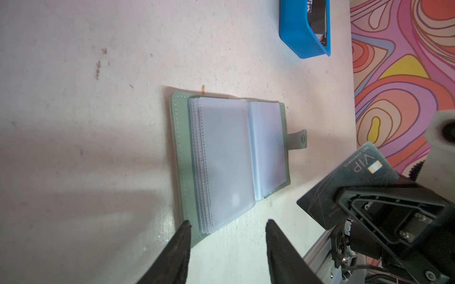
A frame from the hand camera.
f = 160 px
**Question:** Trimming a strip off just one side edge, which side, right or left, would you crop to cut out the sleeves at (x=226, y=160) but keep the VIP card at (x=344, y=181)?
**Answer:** Left.

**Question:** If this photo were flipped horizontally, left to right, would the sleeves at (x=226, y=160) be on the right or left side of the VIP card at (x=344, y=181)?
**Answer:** Right.

